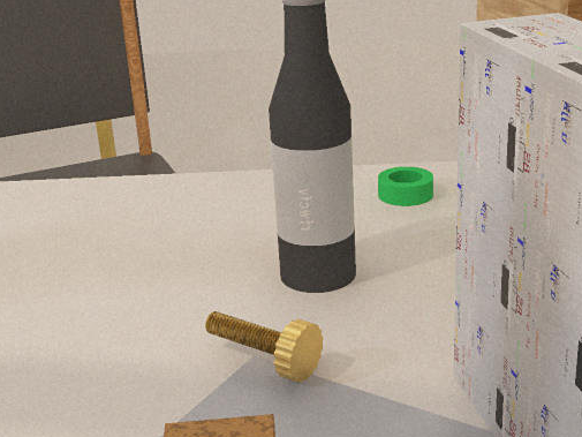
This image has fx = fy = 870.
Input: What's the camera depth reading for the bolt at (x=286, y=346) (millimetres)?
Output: 543
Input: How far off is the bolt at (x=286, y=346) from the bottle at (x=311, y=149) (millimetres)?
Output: 149
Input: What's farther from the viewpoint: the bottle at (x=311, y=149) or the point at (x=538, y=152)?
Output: bottle at (x=311, y=149)
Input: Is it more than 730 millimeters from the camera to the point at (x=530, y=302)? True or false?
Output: False
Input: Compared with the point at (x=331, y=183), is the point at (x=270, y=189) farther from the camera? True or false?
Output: True
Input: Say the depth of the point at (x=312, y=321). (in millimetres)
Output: 629
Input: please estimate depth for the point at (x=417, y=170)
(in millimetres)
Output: 831
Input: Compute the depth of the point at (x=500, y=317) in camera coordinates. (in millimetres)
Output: 467
